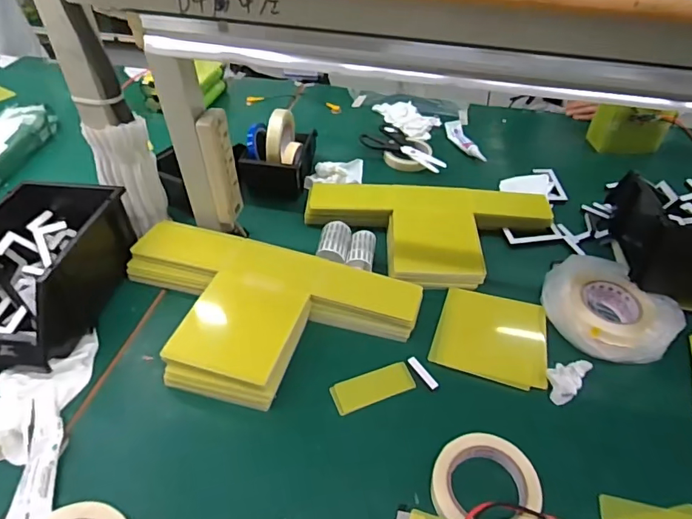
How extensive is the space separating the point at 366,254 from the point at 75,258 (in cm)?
38.5

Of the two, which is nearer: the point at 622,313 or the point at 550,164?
the point at 622,313

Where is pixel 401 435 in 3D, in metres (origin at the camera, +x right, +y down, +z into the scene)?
(0.067, 0.210, 0.558)

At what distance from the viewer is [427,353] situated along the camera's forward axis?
24.29 inches

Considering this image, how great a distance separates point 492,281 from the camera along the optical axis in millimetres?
772

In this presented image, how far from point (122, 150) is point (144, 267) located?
16.6 centimetres

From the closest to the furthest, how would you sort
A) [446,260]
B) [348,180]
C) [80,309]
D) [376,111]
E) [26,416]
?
[26,416] → [80,309] → [446,260] → [348,180] → [376,111]

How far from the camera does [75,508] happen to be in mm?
484

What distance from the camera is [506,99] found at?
4.663ft

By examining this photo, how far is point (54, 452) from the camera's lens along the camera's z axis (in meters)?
0.52

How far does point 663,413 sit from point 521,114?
77.2 cm

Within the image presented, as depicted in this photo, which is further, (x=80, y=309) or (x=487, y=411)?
(x=80, y=309)

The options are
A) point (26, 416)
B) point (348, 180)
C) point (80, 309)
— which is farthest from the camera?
point (348, 180)

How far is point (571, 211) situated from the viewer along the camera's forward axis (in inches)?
32.55

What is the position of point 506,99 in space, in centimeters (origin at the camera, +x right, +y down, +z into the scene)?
(50.3, -50.1, 142.1)

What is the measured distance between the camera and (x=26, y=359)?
0.58 m

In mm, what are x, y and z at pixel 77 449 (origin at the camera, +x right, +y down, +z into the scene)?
(-291, 207, 540)

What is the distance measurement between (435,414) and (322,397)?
5.49 inches

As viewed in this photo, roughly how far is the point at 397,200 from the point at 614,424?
1.483ft

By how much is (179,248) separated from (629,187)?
0.69m

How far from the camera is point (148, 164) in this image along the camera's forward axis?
0.71 meters

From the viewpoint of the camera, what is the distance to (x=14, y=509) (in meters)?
0.49

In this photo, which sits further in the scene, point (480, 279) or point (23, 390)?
point (480, 279)
